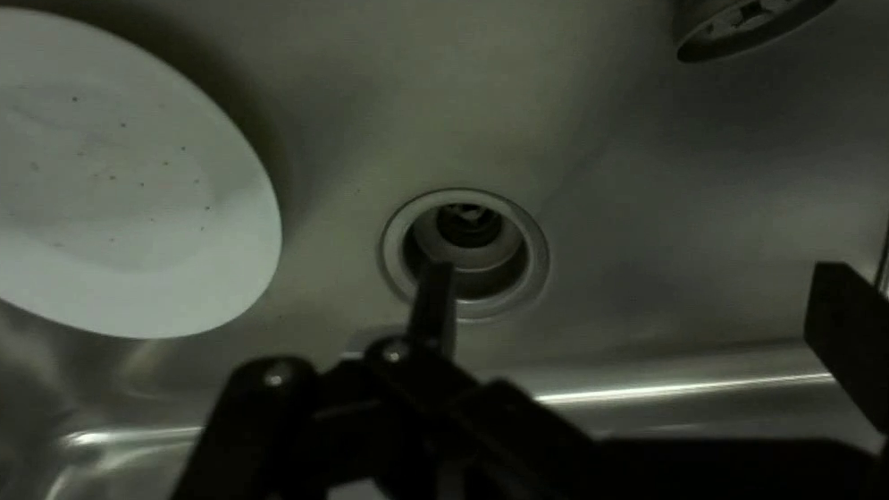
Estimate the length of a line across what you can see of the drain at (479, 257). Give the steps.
Actual size ≈ 11.6 cm
Opposite edges: (388, 224), (545, 282)
Apparent size = √((545 − 388)² + (282 − 224)²) = 167 px
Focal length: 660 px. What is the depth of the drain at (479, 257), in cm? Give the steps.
Depth = focal length × actual size / apparent size = 660 × 11.6 / 167 = 45.8 cm
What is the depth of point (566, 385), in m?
0.50
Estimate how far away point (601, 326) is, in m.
0.48
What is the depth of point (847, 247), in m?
0.43
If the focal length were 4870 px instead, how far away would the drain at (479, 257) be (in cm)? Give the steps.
Depth = focal length × actual size / apparent size = 4870 × 11.6 / 167 = 338.3 cm
